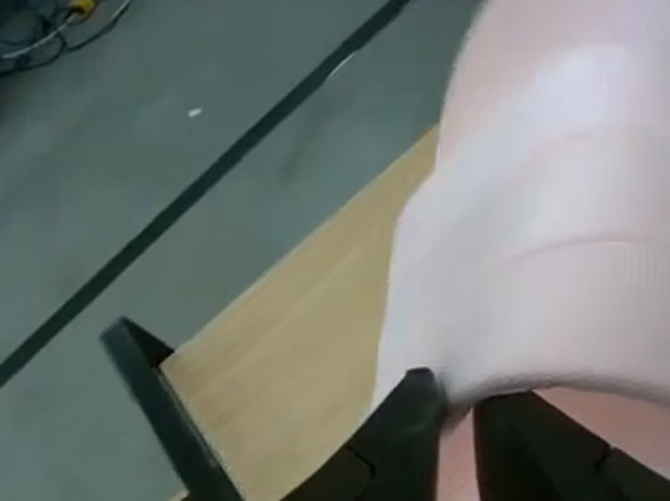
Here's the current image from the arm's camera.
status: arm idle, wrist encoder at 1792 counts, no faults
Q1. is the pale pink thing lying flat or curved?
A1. It's curved, with its lower edge arching over.

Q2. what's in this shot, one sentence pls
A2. A black gripper at the bottom edge is at the rim of a pale pink, curved item, with a light wooden surface below it and a grey floor with a dark line and some cables behind.

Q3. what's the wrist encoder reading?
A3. The wrist encoder reads 1792 counts.

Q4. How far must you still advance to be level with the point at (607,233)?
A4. 0.012 m

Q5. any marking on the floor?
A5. a long straight dark line

